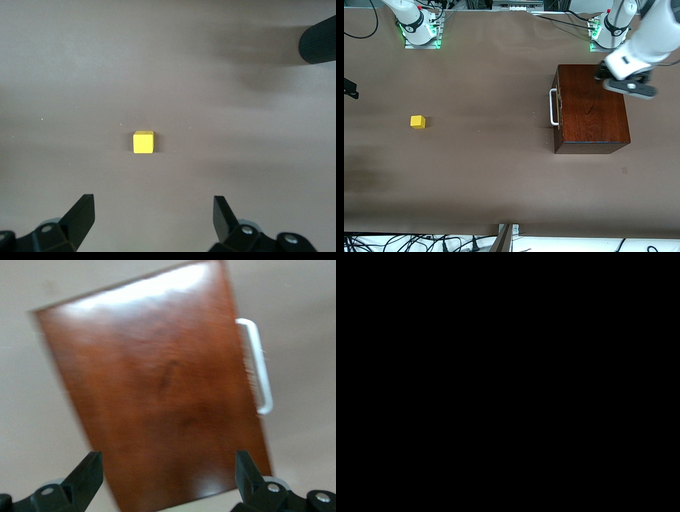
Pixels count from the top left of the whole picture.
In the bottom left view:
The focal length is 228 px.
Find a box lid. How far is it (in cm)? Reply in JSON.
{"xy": [158, 382], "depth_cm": 31.5}
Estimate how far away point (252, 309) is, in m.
0.501
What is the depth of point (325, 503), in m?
0.092
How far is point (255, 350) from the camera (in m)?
0.372
